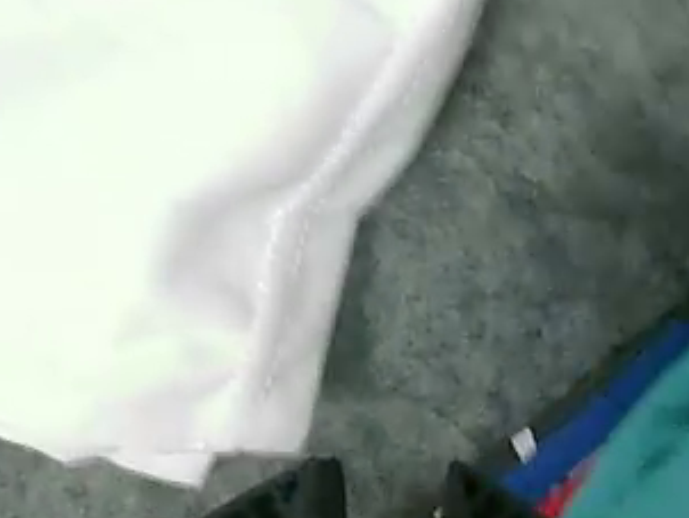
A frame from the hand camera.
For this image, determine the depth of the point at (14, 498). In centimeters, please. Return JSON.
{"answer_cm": 21.7}
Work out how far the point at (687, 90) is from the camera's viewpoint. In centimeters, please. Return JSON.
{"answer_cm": 19.8}
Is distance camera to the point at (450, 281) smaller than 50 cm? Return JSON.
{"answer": true}
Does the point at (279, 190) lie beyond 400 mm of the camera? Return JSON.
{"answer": false}
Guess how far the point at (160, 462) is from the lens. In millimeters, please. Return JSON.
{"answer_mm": 215}
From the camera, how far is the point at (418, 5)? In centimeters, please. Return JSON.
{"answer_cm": 19.1}
